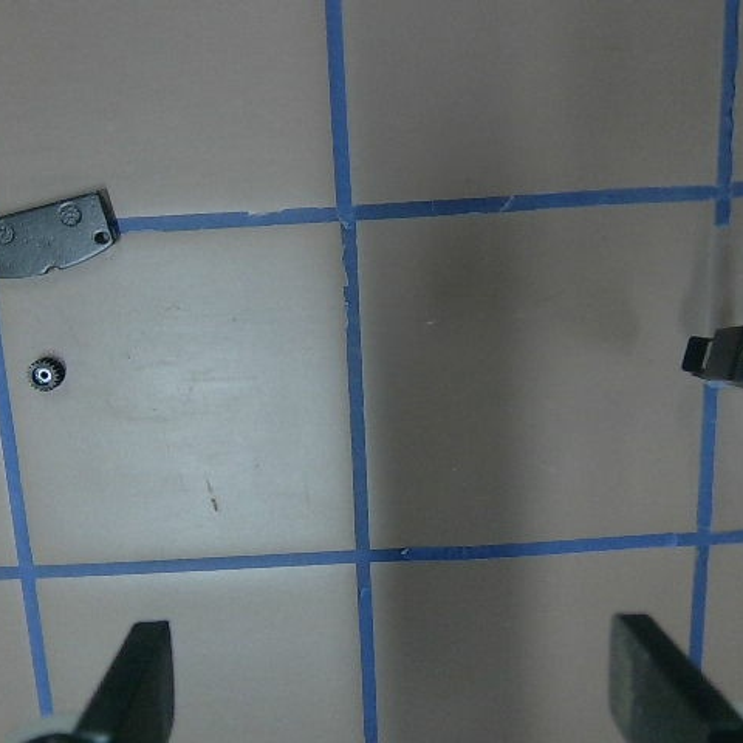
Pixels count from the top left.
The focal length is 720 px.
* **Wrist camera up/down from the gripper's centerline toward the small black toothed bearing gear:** up
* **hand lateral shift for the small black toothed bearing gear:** 205 mm left
